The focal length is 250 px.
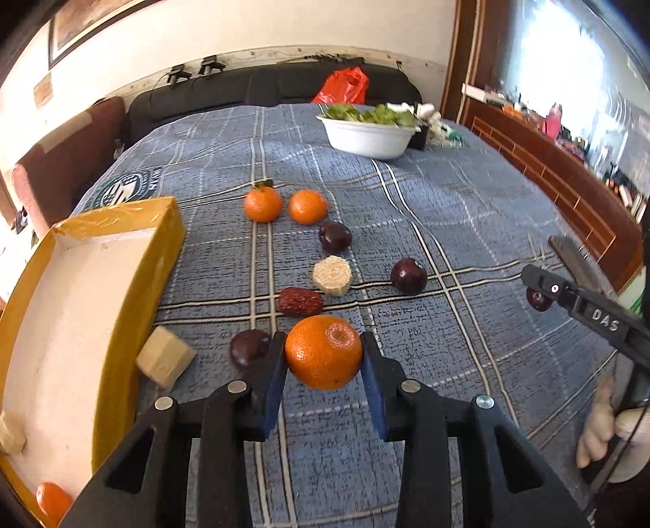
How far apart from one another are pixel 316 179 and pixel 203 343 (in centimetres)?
22.8

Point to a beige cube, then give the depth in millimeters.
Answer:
(165,358), 121 millimeters

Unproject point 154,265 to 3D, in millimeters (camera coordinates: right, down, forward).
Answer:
(-130, -6, 159)

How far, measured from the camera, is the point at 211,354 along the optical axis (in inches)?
5.88

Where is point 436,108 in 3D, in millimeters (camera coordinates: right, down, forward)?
(814, -1192, 1381)

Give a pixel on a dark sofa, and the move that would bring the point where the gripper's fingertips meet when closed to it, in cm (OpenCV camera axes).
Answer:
[260,91], offset (-35.3, -104.8, 96.1)

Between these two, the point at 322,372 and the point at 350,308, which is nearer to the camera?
the point at 322,372

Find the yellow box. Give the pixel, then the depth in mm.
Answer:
(165, 228), 177 mm

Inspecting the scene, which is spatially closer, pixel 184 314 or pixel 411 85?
pixel 184 314

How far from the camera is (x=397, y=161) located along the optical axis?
0.33 metres

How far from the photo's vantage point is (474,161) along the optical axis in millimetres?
374

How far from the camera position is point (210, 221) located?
23.7cm

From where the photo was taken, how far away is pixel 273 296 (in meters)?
0.18

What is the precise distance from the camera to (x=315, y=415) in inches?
5.08

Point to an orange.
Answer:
(324,352)

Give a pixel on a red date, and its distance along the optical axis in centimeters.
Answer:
(300,301), 16.4 centimeters

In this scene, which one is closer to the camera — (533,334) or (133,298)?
(133,298)

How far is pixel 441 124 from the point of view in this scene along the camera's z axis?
0.44m

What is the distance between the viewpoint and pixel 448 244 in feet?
0.75

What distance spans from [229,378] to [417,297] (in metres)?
0.15

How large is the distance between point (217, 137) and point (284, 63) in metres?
1.22

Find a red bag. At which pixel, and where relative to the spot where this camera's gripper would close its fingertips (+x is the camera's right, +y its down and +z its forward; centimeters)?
(343, 87), offset (8.4, -81.5, 70.6)

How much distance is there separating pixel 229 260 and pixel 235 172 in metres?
0.15
